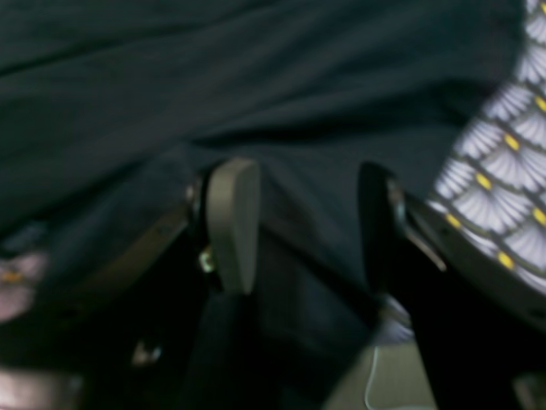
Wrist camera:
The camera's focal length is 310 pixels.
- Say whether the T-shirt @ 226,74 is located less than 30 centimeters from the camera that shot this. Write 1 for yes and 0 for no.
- 1
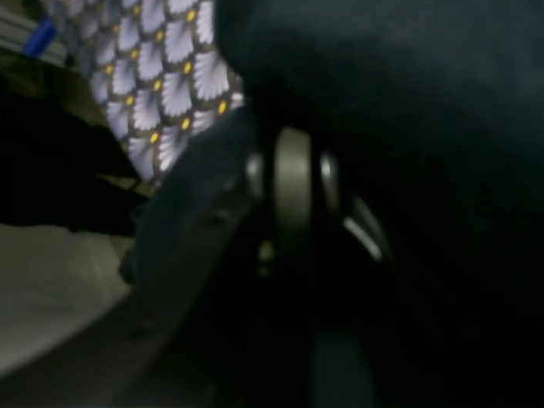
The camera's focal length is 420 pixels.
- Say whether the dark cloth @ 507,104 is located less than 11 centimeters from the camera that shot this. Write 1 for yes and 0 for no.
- 1
